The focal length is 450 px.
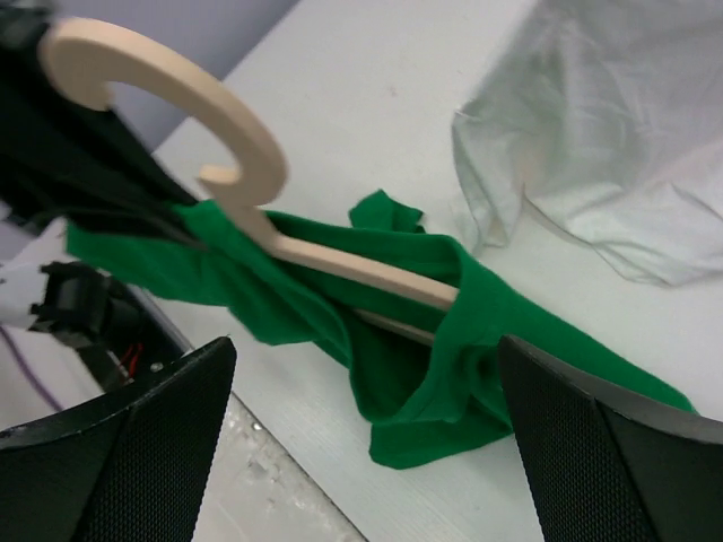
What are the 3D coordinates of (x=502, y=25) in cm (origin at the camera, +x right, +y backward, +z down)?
(19.4, -64.7, -37.2)

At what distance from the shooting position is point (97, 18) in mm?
632

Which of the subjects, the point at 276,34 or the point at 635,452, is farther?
the point at 276,34

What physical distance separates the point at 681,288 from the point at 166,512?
0.507m

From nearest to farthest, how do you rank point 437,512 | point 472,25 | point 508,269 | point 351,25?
point 437,512 < point 508,269 < point 472,25 < point 351,25

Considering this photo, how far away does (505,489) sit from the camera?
426 mm

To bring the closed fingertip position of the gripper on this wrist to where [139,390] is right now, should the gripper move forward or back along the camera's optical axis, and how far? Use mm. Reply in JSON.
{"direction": "back", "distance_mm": 53}

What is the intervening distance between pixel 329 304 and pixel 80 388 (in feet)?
1.753

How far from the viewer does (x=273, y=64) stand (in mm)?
752

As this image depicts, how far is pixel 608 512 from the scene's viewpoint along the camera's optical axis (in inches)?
3.24

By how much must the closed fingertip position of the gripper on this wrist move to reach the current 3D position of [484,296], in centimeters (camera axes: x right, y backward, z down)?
(5.2, -5.0, -1.0)

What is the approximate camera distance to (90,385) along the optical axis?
1.976 feet

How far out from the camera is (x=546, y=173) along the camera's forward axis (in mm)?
456

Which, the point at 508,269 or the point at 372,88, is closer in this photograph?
the point at 508,269

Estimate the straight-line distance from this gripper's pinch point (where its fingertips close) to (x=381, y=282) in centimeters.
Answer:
5.9

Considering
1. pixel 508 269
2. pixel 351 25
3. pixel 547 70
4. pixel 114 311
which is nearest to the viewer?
pixel 547 70

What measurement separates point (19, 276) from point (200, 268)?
339 mm

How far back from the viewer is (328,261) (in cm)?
20.5

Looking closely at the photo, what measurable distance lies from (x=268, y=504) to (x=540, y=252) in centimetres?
41.0

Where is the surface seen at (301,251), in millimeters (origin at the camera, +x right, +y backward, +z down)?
(-32, -207, -12)

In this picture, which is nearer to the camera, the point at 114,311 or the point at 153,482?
the point at 153,482

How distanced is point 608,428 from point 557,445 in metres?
0.025

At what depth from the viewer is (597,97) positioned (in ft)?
1.167

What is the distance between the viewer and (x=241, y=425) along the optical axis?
1.707 feet

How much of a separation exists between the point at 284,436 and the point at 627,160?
46.2cm

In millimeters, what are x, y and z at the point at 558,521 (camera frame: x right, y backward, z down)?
(44, -104, 57)

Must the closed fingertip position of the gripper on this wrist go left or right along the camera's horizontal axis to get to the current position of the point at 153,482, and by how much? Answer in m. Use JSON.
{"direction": "left", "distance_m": 0.045}
